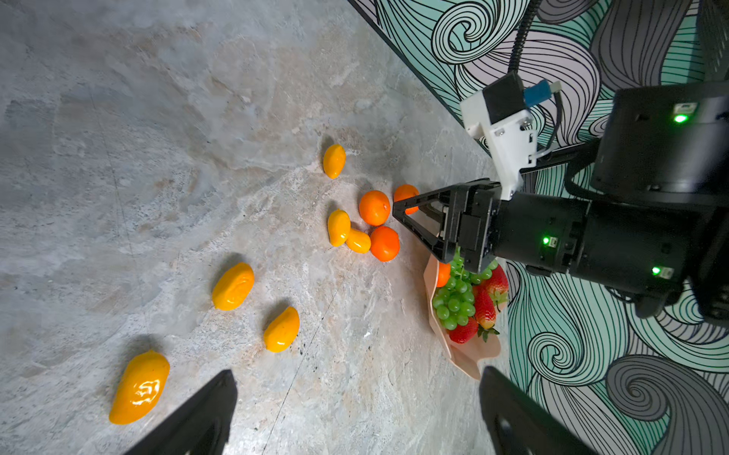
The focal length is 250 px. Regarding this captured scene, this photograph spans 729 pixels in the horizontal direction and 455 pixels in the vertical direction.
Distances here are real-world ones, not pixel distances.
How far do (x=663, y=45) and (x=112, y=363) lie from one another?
31.29 inches

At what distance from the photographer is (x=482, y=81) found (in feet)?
1.697

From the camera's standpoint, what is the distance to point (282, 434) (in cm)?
23.9

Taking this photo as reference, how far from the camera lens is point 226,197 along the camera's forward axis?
0.736 ft

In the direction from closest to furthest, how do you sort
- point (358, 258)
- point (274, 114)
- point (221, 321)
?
point (221, 321), point (274, 114), point (358, 258)

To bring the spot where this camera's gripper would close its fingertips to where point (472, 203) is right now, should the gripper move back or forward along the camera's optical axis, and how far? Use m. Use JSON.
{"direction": "forward", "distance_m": 0.116}

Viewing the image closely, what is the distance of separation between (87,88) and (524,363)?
0.909 m

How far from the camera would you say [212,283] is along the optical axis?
21.1 centimetres

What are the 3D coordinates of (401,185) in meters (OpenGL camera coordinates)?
(0.066, 0.068, -0.400)

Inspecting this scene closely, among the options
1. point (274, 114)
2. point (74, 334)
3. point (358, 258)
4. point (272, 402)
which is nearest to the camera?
point (74, 334)

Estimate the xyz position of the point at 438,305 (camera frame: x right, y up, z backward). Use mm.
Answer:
(126, -109, -407)

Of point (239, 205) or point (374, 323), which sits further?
point (374, 323)

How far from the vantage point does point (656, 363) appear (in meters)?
0.531

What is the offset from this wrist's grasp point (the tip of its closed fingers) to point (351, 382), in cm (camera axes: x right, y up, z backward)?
(-0.8, -11.4, -20.5)

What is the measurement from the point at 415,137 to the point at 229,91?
0.997 ft

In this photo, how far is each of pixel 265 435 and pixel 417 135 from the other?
43.9 cm

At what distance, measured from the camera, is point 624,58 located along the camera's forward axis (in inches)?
17.41

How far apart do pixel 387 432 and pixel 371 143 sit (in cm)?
36.3

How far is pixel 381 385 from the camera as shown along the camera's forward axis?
0.333 m

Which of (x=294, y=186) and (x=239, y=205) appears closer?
(x=239, y=205)

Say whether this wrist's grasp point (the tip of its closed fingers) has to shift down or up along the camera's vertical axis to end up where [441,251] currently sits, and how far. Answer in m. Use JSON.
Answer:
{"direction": "up", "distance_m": 0.034}

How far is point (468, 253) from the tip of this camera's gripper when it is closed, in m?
0.152

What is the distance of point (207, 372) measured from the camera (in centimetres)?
20.3

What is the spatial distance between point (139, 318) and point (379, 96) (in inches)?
14.66

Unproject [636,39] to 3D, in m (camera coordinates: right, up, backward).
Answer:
(0.447, 0.292, -0.411)

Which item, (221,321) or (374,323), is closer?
(221,321)

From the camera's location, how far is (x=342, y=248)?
0.308 metres
